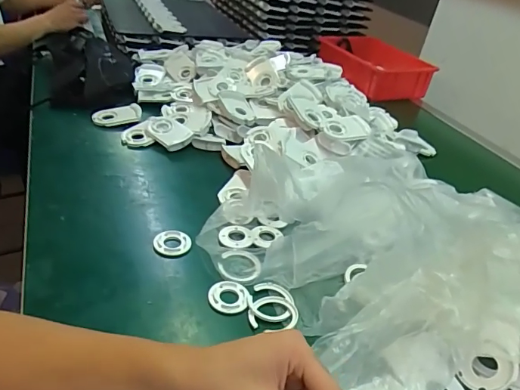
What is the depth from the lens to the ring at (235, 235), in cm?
54.2
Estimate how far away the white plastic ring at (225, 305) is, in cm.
46.4
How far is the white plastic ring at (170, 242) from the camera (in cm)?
51.9
